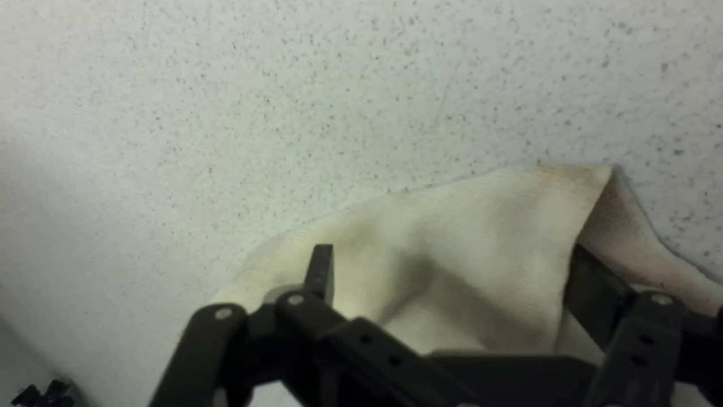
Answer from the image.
**Please report the distance between the lens and the spot at pixel 280,125. Measure in mm.**
221 millimetres from the camera.

**What's the distance to the spot at pixel 317,174 from the camera position in mm?**
221 millimetres, roughly.

**Camera distance of the spot at pixel 575,376 in mm?**
It's roughly 89 millimetres from the lens.

